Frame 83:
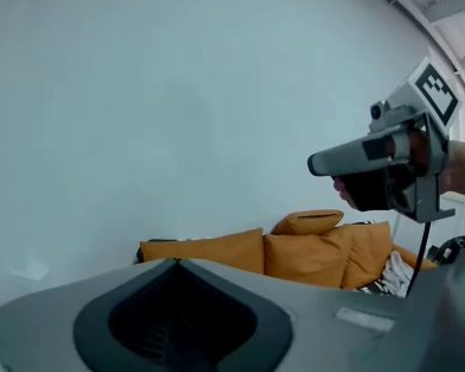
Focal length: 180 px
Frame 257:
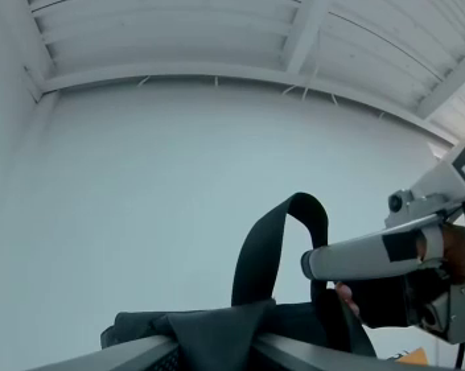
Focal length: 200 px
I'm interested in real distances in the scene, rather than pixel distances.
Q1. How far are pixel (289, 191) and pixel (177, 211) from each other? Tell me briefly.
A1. Just about 69.1 cm.

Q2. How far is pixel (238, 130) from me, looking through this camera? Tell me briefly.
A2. About 143.9 cm from the camera.

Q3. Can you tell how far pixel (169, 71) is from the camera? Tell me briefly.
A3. Roughly 148.6 cm.

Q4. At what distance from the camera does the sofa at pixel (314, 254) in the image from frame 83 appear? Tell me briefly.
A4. Looks like 87.8 cm.

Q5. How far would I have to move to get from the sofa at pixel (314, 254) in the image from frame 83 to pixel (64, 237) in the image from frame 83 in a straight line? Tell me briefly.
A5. About 133.3 cm, straight-line.

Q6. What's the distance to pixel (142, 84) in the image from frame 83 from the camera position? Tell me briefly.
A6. Roughly 69.1 cm.

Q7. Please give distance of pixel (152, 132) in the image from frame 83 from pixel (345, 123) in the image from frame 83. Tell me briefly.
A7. Estimated: 116.6 cm.

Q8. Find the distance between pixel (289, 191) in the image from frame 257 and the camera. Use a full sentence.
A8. Pixel (289, 191) in the image from frame 257 sits about 124.1 cm away.

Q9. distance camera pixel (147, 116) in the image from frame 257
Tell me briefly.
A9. The depth is 137.4 cm.

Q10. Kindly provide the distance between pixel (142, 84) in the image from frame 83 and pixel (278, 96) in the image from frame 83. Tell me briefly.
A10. The distance is about 69.4 cm.

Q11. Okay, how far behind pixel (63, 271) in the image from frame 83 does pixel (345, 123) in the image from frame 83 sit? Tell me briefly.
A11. The gap is 36.3 cm.

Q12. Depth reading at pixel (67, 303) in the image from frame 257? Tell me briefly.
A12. It's roughly 67.0 cm from the lens.

